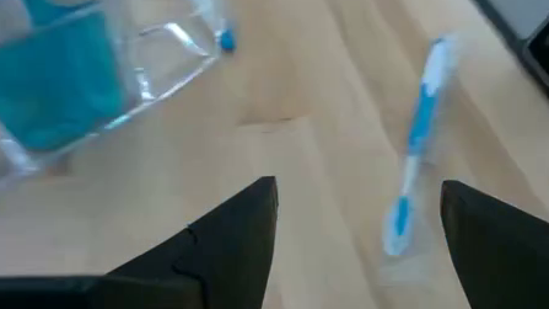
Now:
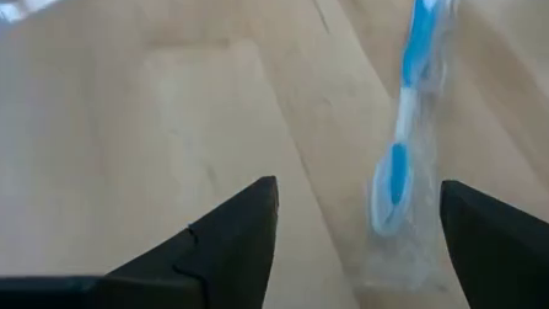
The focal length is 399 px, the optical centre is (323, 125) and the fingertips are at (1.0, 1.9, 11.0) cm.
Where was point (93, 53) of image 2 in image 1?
[204, 128]
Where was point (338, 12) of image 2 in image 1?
[365, 98]
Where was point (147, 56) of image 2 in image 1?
[236, 130]
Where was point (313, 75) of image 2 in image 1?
[347, 145]
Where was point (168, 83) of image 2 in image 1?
[250, 150]
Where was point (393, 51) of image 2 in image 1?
[403, 128]
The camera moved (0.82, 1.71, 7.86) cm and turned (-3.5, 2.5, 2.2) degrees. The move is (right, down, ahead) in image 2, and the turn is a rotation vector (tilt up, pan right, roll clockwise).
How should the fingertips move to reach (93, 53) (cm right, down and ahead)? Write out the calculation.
In image 1: (204, 128)
Lens distortion: small
Without the rotation = (204, 128) rotated by (3.5, -2.5, -2.2) degrees = (184, 108)
Parallax in x = 184 - 93 = 91 px
Pixels from centre = 184 - 323 = -139 px
Depth = (focal length * move right - pixels from centre * move ahead) / parallax = (399 * 0.82 - (-139) * 7.86) / 91 = (327.18 - (-1092.54)) / 91 = 1419.72 / 91 = 15.6 cm
Right of the camera = (x - centre x) * depth / focal length = (93 - 323) * 15.6 / 399 = -9.0 cm
Down from the camera = (y - centre y) * depth / focal length = (53 - 125) * 15.6 / 399 = -2.8 cm
Offset = (right, down, depth) - fingertips = (-9.0, -2.8, 15.6) - (1.0, 1.9, 11.0) = (-10.0, -4.7, 4.6) cm
If I closed now, would that point be between the fingertips? no
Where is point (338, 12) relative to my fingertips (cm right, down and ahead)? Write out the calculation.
In image 1: (365, 98)
Lens distortion: small
Without the rotation = (365, 98) rotated by (3.5, -2.5, -2.2) degrees = (346, 72)
Parallax in y = 72 - 12 = 60 px
Pixels from centre = 72 - 125 = -53 px
Depth = (focal length * move down - pixels from centre * move ahead) / parallax = (399 * 1.71 - (-53) * 7.86) / 60 = (682.29 - (-416.58)) / 60 = 1098.87 / 60 = 18.3 cm
Right of the camera = (x - centre x) * depth / focal length = (338 - 323) * 18.3 / 399 = 0.7 cm
Down from the camera = (y - centre y) * depth / focal length = (12 - 125) * 18.3 / 399 = -5.2 cm
Offset = (right, down, depth) - fingertips = (0.7, -5.2, 18.3) - (1.0, 1.9, 11.0) = (-0.3, -7.1, 7.3) cm
If I closed now, would that point be between the fingertips? no
